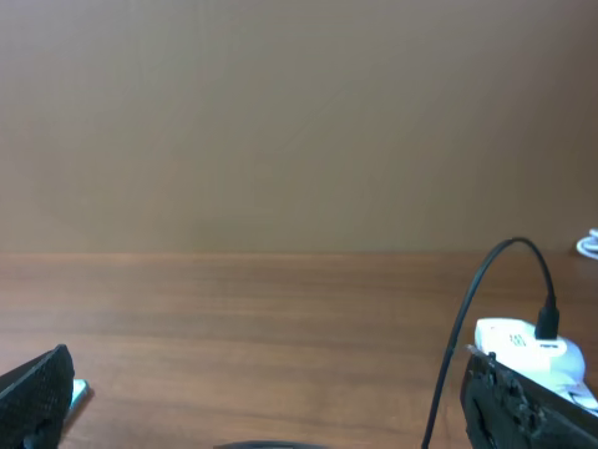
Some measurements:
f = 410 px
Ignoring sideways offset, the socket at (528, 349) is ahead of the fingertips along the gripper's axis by 176 millimeters.
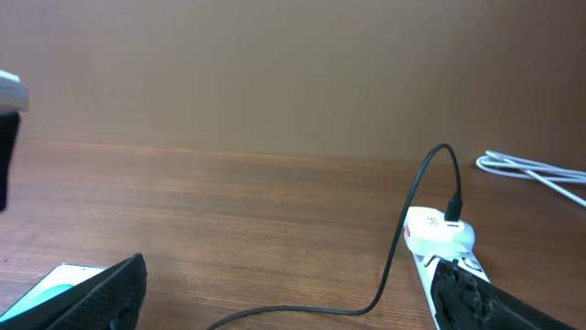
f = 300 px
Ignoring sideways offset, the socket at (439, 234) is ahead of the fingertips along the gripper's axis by 192 millimeters.
